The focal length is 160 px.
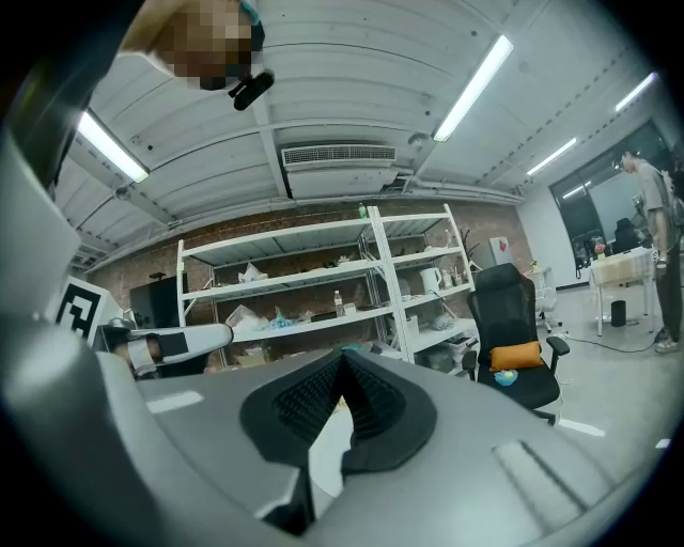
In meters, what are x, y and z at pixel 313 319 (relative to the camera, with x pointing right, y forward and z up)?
(-0.234, 1.261, -0.402)

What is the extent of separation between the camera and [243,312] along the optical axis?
126.6 cm

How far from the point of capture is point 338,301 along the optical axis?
1.361 m

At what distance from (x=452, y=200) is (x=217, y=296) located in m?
3.778

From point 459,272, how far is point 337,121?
2.471 meters

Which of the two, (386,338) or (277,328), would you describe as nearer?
(277,328)

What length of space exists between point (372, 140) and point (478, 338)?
2459 mm

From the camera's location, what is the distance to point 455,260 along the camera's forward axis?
7.080 ft

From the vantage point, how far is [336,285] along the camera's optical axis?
6.341 feet

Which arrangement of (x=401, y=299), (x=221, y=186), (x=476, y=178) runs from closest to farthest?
(x=401, y=299)
(x=221, y=186)
(x=476, y=178)

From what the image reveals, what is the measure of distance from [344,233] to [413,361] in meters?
1.410

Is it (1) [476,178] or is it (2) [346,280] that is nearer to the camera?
(2) [346,280]

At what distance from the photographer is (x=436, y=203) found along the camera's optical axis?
2.401 meters

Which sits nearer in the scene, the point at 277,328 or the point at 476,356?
the point at 476,356

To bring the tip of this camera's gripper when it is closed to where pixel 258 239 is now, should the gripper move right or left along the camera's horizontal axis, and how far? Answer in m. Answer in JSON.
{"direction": "left", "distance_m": 0.737}

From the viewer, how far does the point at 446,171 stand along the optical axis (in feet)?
7.143

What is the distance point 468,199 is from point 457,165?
0.740m

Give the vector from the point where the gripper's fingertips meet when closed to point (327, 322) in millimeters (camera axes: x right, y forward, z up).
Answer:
(-111, 1125, -355)

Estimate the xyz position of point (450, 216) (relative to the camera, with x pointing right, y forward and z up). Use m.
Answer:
(1.228, 1.586, 0.617)

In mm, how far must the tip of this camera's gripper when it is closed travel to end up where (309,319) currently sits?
1416

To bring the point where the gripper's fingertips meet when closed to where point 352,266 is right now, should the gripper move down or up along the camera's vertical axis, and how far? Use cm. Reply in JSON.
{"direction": "up", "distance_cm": 8.5}

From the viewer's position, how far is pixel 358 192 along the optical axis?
6.780ft

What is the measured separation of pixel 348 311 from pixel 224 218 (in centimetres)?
210.3

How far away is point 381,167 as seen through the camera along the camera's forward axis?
1.712 meters

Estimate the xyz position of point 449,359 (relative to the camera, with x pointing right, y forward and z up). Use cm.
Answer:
(103.4, 127.6, -86.4)

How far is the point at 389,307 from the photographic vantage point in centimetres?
131.1

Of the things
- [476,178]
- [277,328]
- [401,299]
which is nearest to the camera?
[277,328]
